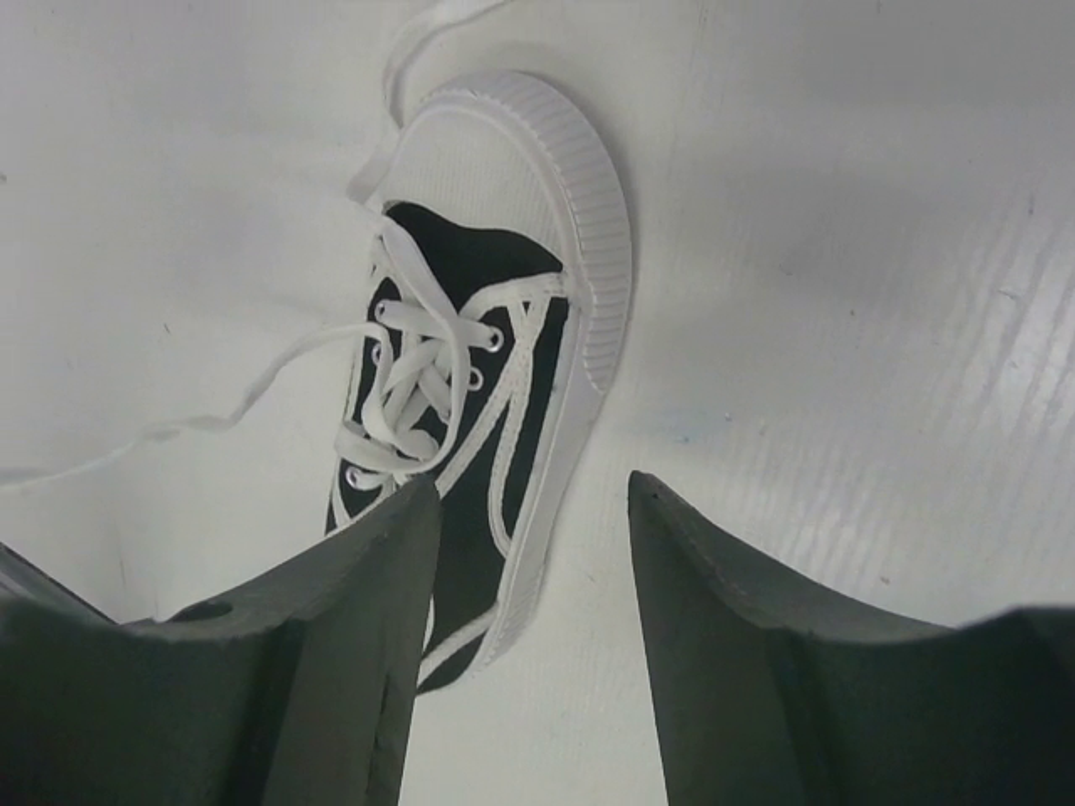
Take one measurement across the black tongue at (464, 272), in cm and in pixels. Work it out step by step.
True size ≈ 2.7 cm
Endpoints: (455, 307), (476, 231)
Size in pixels = √((476 - 455)² + (307 - 231)²) = 79 px
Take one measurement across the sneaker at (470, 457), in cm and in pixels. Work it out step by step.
True size ≈ 23.5 cm
Endpoints: (439, 687), (524, 75)
Size in pixels = √((524 - 439)² + (687 - 75)²) = 618 px
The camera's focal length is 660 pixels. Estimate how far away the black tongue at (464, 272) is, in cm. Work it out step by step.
Distance from the camera = focal length · true size / size in pixels = 660 · 2.7 / 79 = 22.6 cm
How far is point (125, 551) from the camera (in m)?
0.490
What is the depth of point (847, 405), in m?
0.212
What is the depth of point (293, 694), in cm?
6.3
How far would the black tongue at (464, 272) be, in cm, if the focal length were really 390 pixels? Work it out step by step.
Distance from the camera = focal length · true size / size in pixels = 390 · 2.7 / 79 = 13.3 cm
